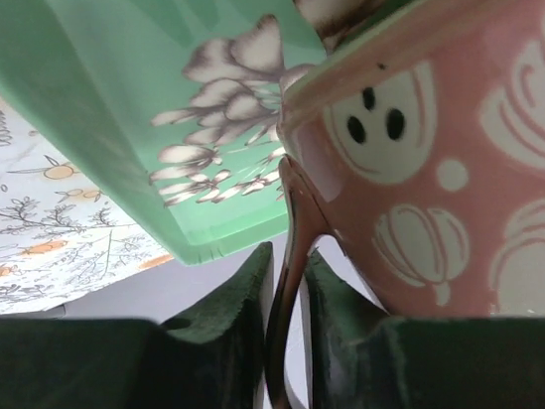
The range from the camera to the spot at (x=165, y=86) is 109 millimeters.
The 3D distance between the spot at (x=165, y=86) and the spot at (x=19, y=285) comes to 227 millimeters.
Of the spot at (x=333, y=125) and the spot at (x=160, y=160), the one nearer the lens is the spot at (x=333, y=125).
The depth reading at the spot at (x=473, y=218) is 84 millimeters.
